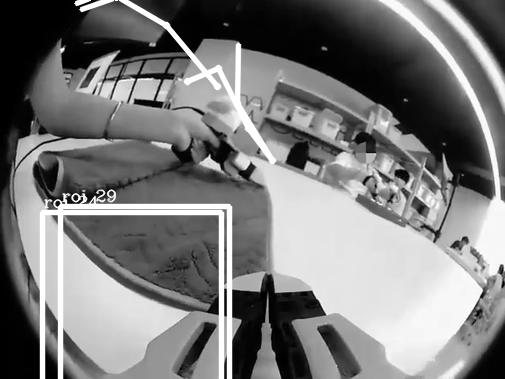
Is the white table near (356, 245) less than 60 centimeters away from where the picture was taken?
Yep
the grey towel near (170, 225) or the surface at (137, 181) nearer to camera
The grey towel near (170, 225)
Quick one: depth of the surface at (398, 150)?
215.8 centimeters
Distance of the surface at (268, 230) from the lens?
20.6 centimeters
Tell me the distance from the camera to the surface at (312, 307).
6.7 centimeters
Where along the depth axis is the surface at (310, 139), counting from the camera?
263.7 centimeters
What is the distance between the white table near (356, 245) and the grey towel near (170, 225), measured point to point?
29.4 centimeters
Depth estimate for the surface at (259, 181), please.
34.9 centimeters
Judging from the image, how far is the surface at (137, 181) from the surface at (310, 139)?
281.5 centimeters
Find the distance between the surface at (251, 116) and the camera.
261.7 centimeters
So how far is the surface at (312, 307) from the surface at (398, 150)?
337.1 centimeters
